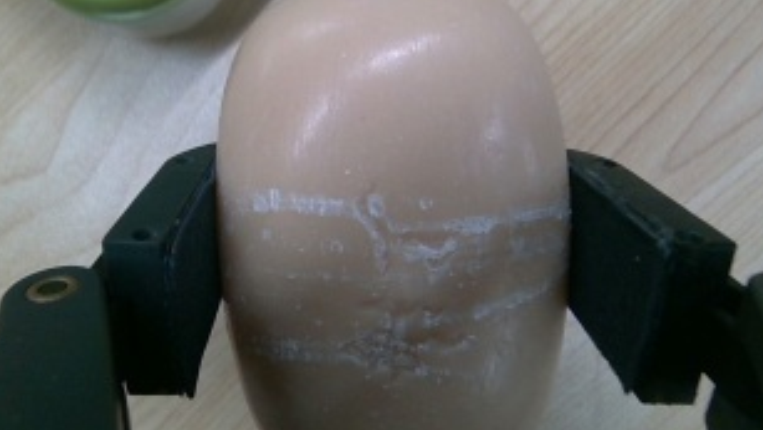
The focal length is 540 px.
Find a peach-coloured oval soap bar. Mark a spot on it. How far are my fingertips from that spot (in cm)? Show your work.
Where the fingertips would meet: at (381, 186), depth ≈ 11.2 cm
Peach-coloured oval soap bar: at (393, 157), depth ≈ 6.7 cm
Forward = object depth − fingertip depth = 6.7 − 11.2 = -4.5 cm
Right of the fingertips ≈ -0.2 cm
Down from the fingertips ≈ -0.4 cm
Straight-line distance = √(forward² + right² + down²) = √((-4.5)² + (-0.2)² + (-0.4)²) = 4.5 cm
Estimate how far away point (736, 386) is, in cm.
6.4
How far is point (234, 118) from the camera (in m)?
0.08
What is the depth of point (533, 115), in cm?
7.4
